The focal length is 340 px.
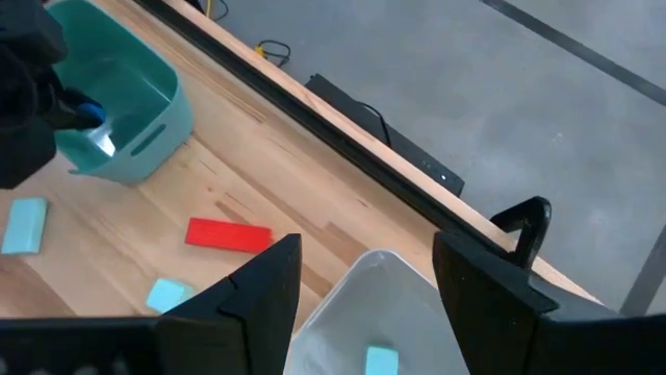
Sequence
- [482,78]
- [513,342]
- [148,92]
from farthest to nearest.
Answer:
[482,78] → [148,92] → [513,342]

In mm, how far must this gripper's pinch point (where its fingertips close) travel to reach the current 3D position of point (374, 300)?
273

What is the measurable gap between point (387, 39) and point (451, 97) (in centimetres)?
39.4

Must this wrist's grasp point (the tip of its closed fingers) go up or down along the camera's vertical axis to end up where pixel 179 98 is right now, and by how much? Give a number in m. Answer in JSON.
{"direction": "up", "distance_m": 0.113}

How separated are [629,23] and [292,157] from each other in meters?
1.930

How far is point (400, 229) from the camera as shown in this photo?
1.266 ft

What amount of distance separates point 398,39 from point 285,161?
131.5 centimetres

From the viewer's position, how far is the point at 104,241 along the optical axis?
381 millimetres

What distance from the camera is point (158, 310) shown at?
13.01 inches

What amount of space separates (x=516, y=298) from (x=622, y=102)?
6.002ft

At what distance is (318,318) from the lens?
35.1 cm

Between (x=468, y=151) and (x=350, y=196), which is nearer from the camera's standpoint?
(x=350, y=196)

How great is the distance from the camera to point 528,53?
149.4 cm

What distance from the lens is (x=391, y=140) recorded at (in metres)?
0.801

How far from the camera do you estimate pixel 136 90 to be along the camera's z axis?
0.434m

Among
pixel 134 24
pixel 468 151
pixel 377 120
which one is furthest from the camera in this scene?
pixel 468 151

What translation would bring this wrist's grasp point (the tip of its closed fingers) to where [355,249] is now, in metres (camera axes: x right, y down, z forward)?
(0.007, 0.050, 0.270)

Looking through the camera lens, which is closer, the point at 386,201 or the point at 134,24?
the point at 386,201

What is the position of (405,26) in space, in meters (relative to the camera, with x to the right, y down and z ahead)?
(0.300, -0.738, 1.534)

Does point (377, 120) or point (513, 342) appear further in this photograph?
point (377, 120)

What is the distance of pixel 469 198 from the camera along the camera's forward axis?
1.285m

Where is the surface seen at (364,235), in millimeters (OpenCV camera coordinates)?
(28, 54, 384)

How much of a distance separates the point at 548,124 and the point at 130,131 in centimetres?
149.8

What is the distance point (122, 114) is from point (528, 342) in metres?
0.494

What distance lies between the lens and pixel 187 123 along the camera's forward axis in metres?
0.394

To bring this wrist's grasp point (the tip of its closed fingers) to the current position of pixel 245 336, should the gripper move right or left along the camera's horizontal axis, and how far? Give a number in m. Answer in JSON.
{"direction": "left", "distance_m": 0.027}

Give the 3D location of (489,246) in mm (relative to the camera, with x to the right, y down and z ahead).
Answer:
(164, 64, 368)
